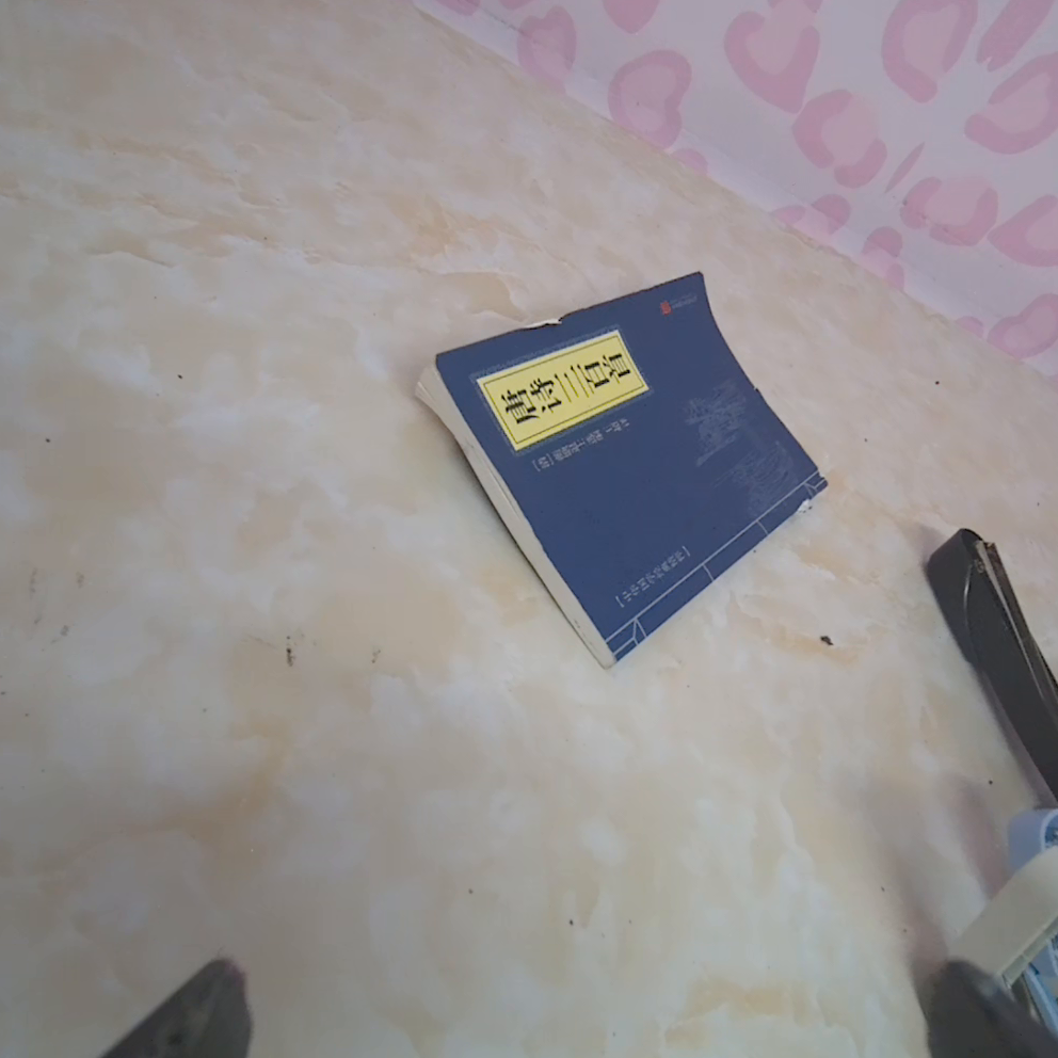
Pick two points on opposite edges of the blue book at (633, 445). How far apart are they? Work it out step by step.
True span: about 12.7 cm
Edges: (551, 322), (719, 575)
Span in pixels = sqrt((719 - 551)^2 + (575 - 322)^2) = 304 px
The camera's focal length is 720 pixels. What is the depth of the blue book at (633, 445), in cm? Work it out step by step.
Distance from the camera = focal length * true span / span in pixels = 720 * 12.7 / 304 = 30.1 cm
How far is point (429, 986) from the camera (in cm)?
20.1
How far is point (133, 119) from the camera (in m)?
0.30
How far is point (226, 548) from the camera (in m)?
0.23
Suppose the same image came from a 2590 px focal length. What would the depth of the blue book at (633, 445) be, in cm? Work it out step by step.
Distance from the camera = focal length * true span / span in pixels = 2590 * 12.7 / 304 = 108.2 cm
